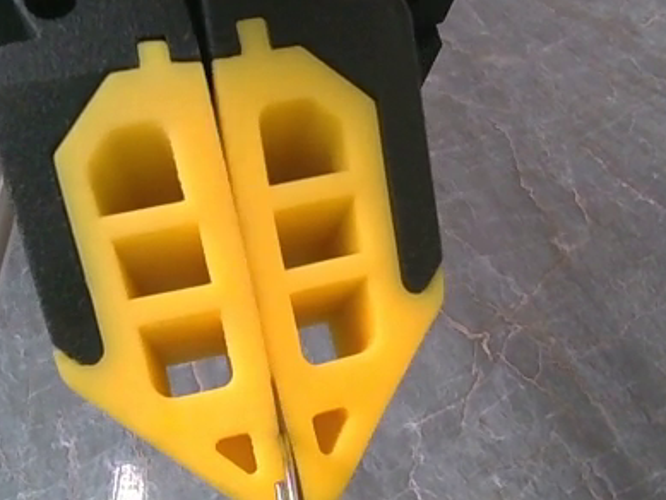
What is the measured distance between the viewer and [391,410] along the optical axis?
0.916 feet

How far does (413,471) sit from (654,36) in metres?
0.323

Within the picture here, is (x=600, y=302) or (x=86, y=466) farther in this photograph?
(x=600, y=302)

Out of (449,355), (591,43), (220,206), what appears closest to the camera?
(220,206)

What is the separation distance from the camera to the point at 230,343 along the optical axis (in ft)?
0.277

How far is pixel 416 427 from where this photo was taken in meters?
0.273

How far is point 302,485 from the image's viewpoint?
0.288 ft

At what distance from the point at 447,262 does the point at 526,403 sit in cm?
8.2

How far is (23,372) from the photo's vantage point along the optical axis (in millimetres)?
313

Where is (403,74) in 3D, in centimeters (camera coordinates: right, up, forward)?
(0.9, 2.3, 9.0)

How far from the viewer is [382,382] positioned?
0.090m

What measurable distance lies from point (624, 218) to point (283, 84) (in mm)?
290

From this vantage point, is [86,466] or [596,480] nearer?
[596,480]

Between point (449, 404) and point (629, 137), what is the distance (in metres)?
0.192

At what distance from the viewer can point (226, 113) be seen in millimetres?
84

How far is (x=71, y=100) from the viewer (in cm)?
8.0

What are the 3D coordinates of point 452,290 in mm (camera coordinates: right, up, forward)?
(56, -19, 318)

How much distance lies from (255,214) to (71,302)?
2.5 cm

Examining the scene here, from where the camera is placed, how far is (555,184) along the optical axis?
35.5cm

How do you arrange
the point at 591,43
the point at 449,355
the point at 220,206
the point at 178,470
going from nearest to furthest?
the point at 220,206 < the point at 178,470 < the point at 449,355 < the point at 591,43

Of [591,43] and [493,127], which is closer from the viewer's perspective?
[493,127]

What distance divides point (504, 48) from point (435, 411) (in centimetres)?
26.2

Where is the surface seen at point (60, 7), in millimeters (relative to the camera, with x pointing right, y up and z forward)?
(-34, 30, 85)
